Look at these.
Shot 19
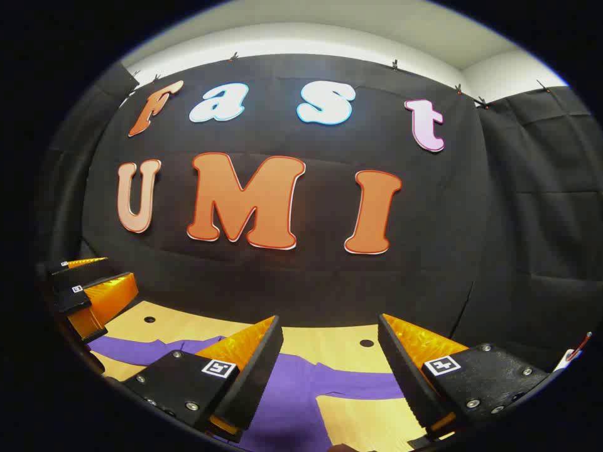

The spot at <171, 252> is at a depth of 61.6 centimetres.
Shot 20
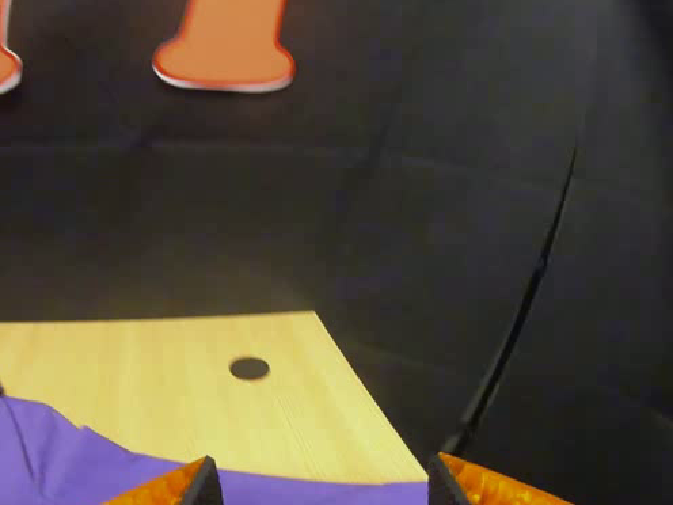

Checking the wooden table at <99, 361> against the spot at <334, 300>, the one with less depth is the wooden table at <99, 361>.
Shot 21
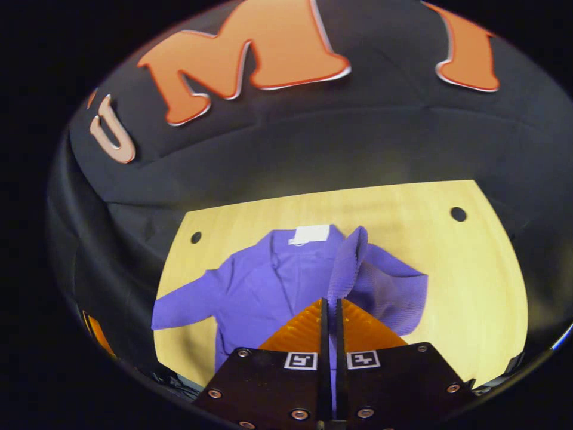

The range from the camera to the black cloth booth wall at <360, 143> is 36.7 centimetres.
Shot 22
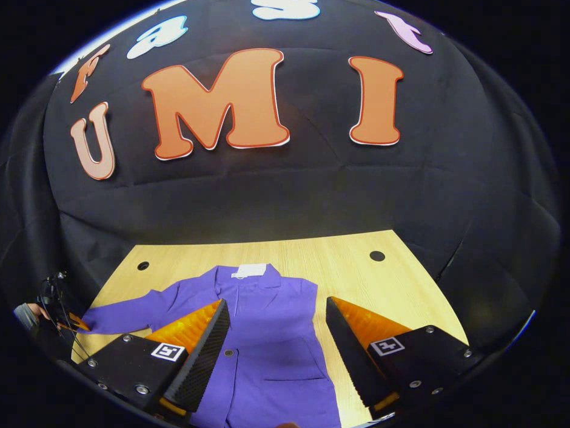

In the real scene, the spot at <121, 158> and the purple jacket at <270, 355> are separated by 71.7 centimetres, point to point.
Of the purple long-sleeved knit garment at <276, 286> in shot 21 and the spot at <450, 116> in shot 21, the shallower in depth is the spot at <450, 116> in shot 21.
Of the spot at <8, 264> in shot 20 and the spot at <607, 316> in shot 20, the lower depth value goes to the spot at <8, 264> in shot 20.
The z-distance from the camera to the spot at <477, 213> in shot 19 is 60.4 centimetres.
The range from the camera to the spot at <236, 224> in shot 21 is 63.1 centimetres.
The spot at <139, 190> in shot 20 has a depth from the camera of 50.5 centimetres.
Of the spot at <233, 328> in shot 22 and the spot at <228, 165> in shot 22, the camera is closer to the spot at <233, 328> in shot 22.
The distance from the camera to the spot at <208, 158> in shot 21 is 44.6 centimetres.
